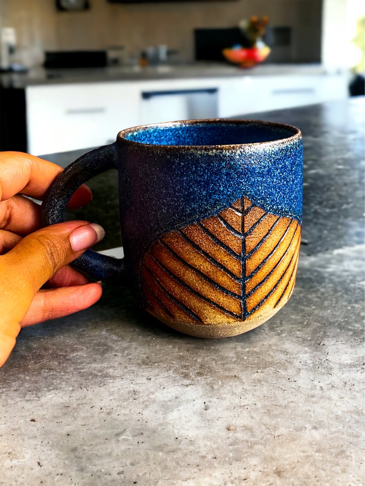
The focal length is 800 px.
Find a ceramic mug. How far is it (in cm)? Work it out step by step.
Pixel: (199, 220)
Edge pixels: (77, 160), (295, 265)
Span in the image = sqrt((295 - 77)**2 + (265 - 160)**2) = 242 px
True span ~ 11.1 cm
Distance = focal length * true span / span in the image = 800 * 11.1 / 242 = 36.7 cm
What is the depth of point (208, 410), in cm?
34.8
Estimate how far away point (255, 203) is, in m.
0.356
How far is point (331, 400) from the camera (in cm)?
35.2
